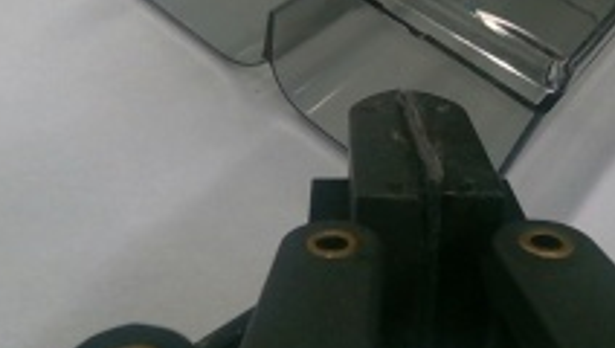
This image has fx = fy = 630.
Taking depth into account, point [439, 129] and point [94, 4] are 11.6 cm apart.
Comparing point [340, 68] and point [39, 13], the more distant object is point [39, 13].
The range from the camera to point [604, 285] is 6.5 cm.
The distance from the camera to point [13, 303] is 12.2 cm.
As far as I can tell, point [94, 4] is 17.0 cm from the camera.
Of point [308, 13] and point [439, 129], the one nearer the lens is point [439, 129].
